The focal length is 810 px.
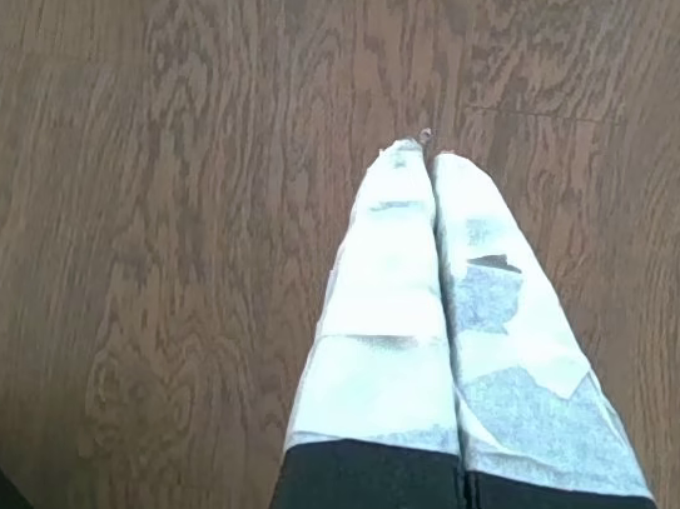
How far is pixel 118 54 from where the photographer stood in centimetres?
68.4

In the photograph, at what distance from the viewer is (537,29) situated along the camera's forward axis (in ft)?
2.218

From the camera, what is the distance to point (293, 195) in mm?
669

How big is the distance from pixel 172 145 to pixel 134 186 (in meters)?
0.046

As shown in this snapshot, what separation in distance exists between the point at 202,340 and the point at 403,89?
26.7 cm

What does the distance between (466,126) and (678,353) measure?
254 mm

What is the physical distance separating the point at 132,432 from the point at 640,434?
409 millimetres

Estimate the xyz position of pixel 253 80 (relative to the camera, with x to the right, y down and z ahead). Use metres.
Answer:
(-0.073, -0.148, 0.679)

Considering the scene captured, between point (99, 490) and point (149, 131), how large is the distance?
295 millimetres

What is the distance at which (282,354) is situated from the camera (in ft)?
2.160

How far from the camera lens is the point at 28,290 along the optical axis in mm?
667

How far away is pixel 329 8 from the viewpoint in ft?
2.240

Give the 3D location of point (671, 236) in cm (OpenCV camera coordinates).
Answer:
(27.4, -1.5, 66.1)

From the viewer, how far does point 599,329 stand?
655mm

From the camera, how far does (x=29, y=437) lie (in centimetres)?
65.7

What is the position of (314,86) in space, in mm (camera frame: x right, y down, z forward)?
(-21, -142, 677)

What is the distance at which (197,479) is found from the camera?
652 millimetres

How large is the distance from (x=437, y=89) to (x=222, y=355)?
0.284 m
